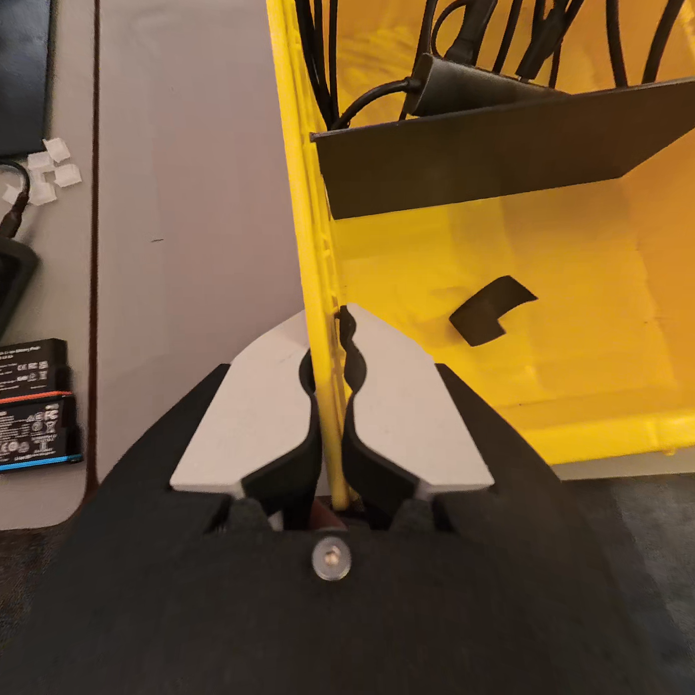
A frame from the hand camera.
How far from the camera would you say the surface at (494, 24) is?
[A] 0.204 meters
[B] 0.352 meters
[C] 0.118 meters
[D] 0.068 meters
[A] 0.204 meters

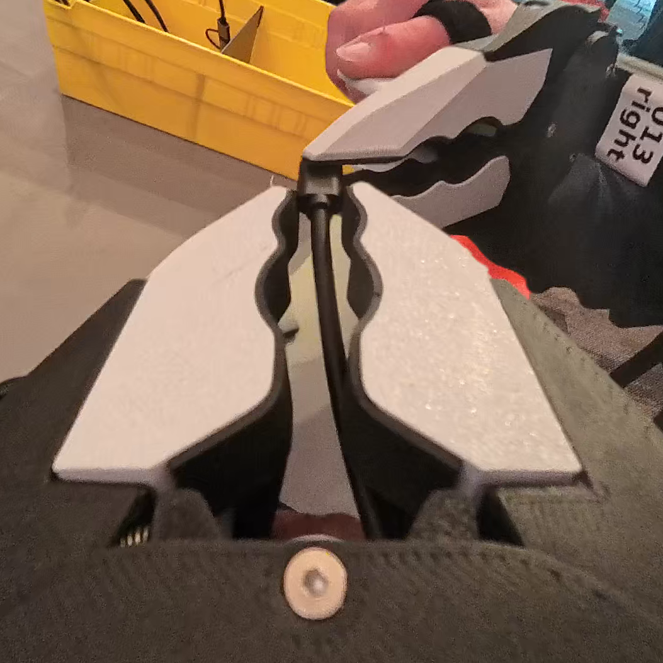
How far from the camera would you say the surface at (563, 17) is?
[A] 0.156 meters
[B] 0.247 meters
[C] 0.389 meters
[A] 0.156 meters

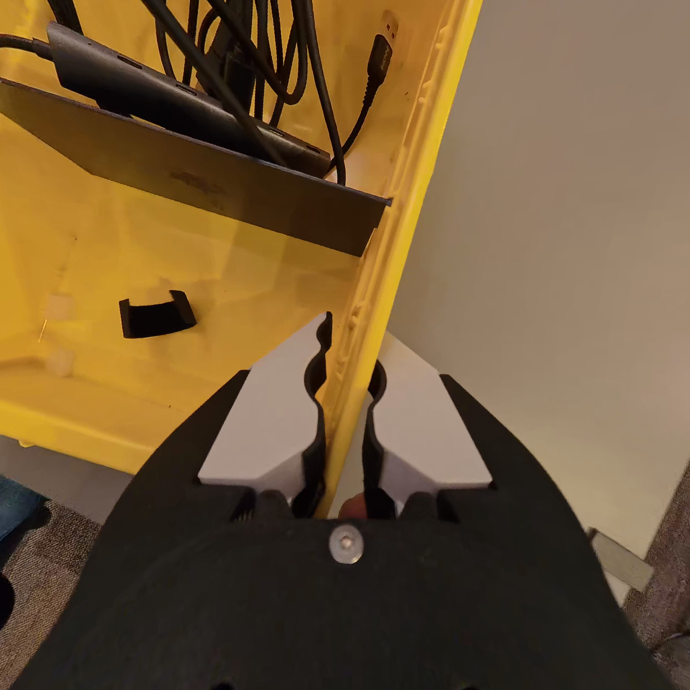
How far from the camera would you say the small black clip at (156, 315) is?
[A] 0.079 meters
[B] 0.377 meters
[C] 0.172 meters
[C] 0.172 meters

